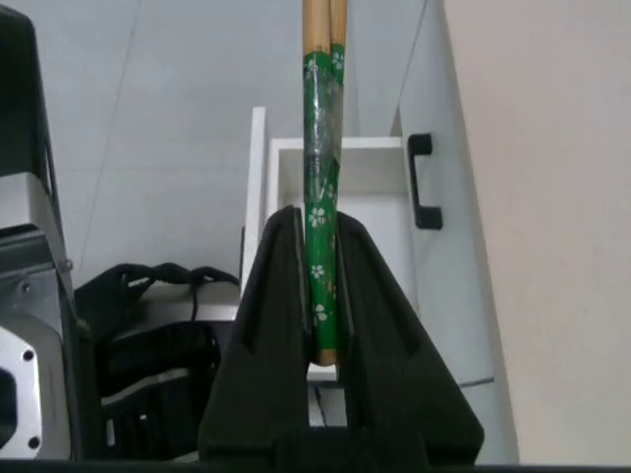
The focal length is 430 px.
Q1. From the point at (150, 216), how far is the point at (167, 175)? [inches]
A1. 5

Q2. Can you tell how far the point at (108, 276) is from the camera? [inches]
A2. 32

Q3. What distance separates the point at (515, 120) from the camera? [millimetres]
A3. 295

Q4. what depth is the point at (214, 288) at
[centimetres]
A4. 87

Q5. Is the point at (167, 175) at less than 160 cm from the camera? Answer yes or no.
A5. yes

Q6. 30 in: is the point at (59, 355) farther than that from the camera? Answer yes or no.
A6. no

